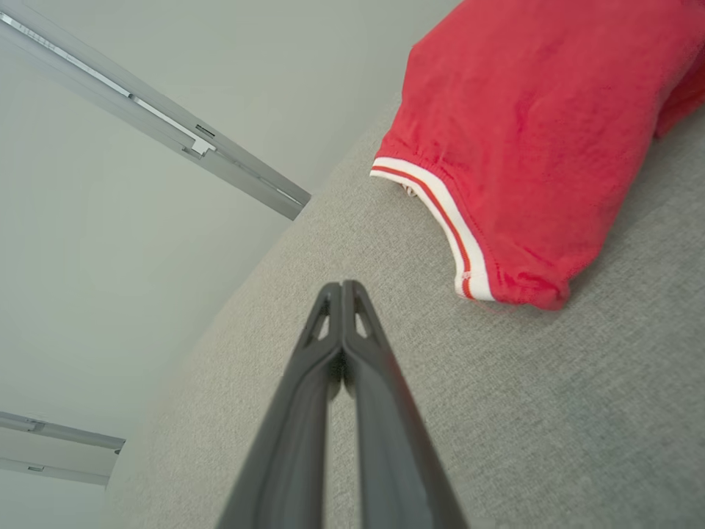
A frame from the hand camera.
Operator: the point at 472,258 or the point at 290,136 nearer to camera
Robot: The point at 472,258 is nearer the lens.
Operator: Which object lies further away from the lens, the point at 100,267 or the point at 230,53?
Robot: The point at 100,267, by depth.
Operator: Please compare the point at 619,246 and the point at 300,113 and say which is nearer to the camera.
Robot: The point at 619,246 is closest.
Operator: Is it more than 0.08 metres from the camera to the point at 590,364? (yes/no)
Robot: yes
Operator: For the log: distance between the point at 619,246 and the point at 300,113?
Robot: Just about 0.581 metres.
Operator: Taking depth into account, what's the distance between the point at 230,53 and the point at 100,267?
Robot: My estimate is 0.499 metres.
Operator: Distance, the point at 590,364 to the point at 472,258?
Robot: Roughly 0.063 metres.
